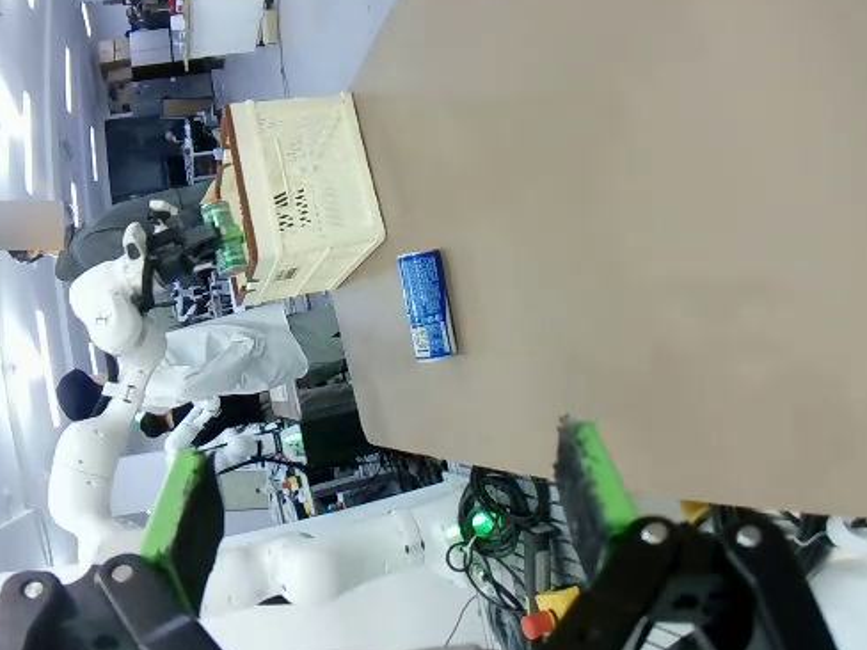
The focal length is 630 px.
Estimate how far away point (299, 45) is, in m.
4.119
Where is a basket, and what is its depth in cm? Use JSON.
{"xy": [299, 189], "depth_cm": 92.4}
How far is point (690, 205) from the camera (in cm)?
39.1
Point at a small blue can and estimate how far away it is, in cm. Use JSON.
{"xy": [421, 269], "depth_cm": 77.4}
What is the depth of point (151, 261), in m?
1.053
